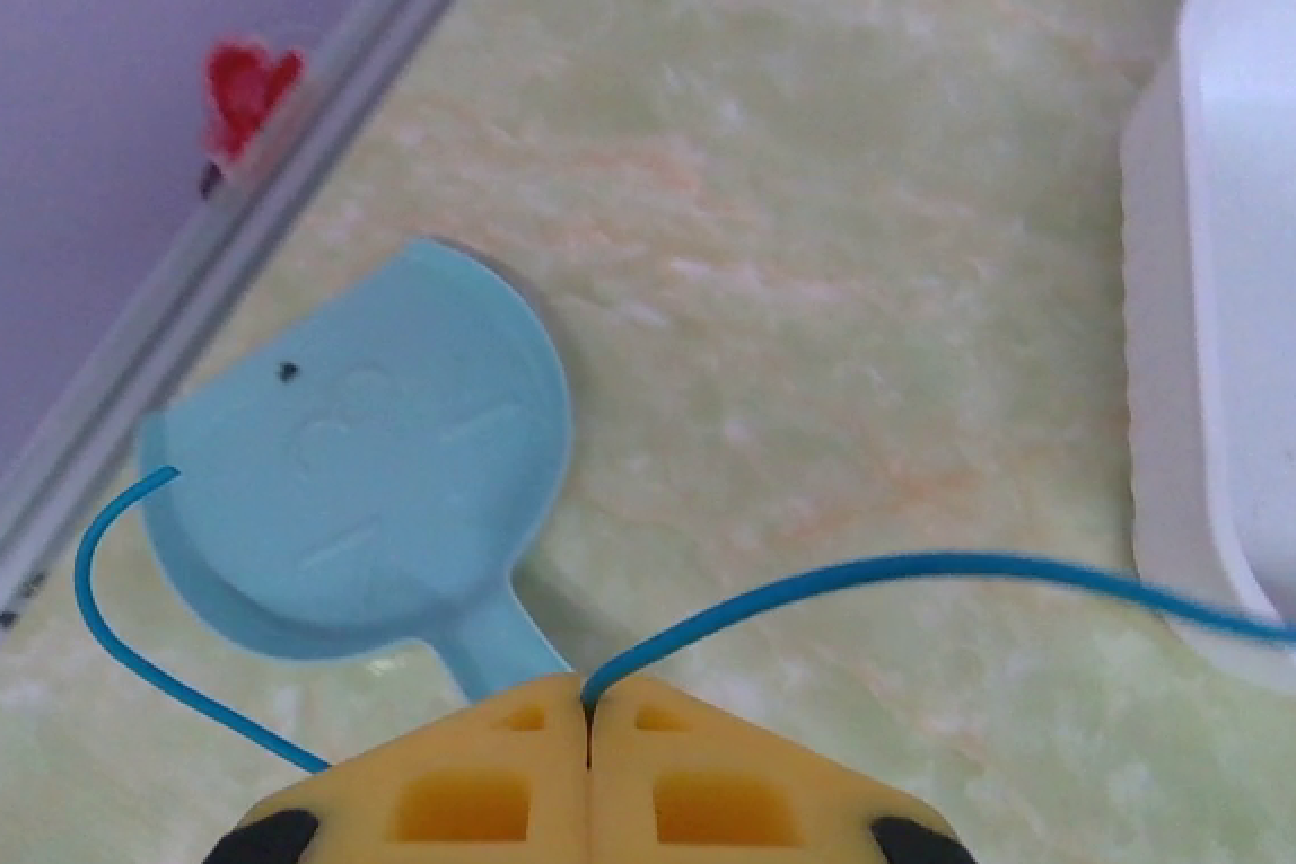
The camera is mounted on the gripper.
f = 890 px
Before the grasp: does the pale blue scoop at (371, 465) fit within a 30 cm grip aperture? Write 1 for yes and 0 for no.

1

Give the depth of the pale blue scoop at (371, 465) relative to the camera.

The pale blue scoop at (371, 465) sits about 30.5 cm away.

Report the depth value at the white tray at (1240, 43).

The camera is 31.0 cm from the white tray at (1240, 43).

